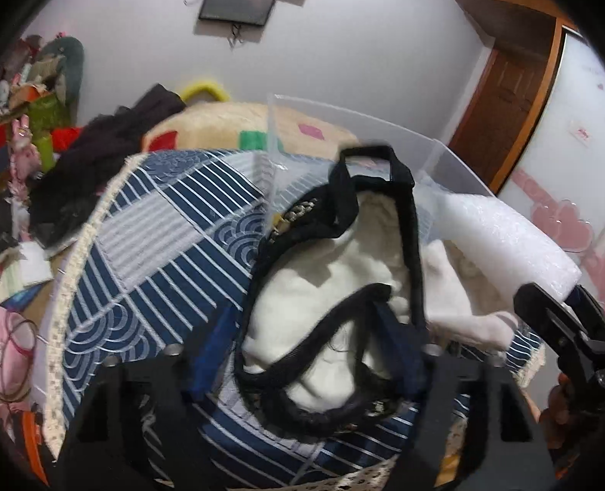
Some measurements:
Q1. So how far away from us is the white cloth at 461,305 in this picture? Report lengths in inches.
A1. 4.5 in or so.

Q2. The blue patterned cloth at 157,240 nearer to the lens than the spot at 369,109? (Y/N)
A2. Y

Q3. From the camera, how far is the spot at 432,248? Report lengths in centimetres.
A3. Approximately 14.3 cm.

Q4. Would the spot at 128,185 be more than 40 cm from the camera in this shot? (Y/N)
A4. N

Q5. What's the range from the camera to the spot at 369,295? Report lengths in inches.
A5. Around 4.0 in.

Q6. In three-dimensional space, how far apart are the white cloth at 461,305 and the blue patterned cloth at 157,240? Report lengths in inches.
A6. They're about 8.2 in apart.

